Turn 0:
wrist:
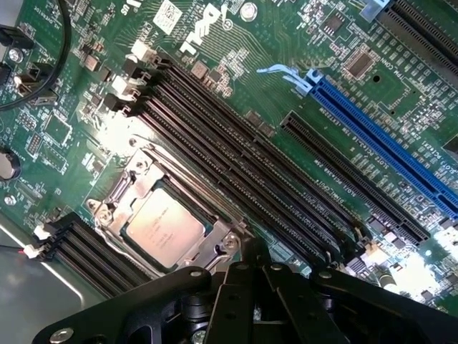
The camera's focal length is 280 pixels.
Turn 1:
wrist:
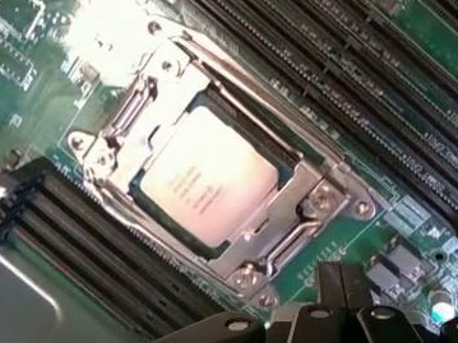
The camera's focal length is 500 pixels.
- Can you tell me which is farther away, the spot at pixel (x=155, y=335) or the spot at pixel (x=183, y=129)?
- The spot at pixel (x=155, y=335).
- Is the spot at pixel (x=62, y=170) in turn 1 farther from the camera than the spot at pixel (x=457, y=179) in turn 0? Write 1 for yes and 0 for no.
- 1
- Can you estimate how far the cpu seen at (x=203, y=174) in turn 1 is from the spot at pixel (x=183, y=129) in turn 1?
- 0.017 metres.
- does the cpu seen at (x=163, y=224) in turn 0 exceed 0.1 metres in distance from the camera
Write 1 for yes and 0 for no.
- 1
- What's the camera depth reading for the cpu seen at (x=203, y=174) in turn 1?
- 0.179 metres.
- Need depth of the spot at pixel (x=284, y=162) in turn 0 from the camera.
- 0.143 metres.
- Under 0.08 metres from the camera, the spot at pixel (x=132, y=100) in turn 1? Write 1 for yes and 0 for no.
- 0
